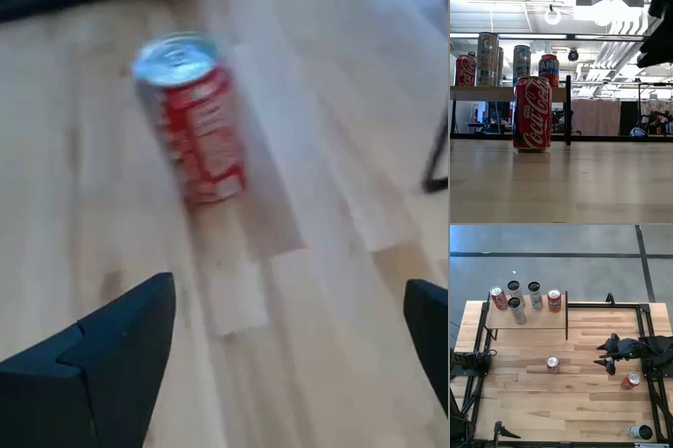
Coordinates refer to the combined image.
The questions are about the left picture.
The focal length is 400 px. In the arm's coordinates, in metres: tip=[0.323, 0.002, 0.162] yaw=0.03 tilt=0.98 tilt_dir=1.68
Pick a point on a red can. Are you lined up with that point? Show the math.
Red can: at (198, 118)
Where the gripper would land if lowered straight down: (308, 414)
Gap right in the image ≈ -0.059 m
Gap up in the image ≈ 0.160 m
Image right, in the arm's axes = (cos(yaw), sin(yaw)) = (cos(0.03), sin(0.03)) = (1.000, 0.030)
Image up, in the arm's axes = (-sin(yaw), cos(yaw)) = (-0.030, 1.000)
Move = gap right × image right + gap up × image up = -0.059 × (1.000, 0.030) + 0.160 × (-0.030, 1.000) = (-0.064, 0.158) m
New position = tip + move = (0.323, 0.002) + (-0.064, 0.158) = (0.259, 0.160) m
Length of the move = √((-0.064)² + 0.158²) = 0.170 m
Lined up (within 0.02 m)? 0.170 ≥ 0.02, so no
